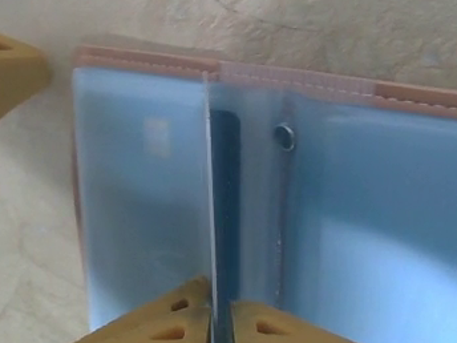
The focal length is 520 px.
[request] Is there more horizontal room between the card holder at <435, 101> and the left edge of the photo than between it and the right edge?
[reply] yes
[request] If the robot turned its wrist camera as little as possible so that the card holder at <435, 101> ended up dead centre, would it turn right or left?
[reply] right
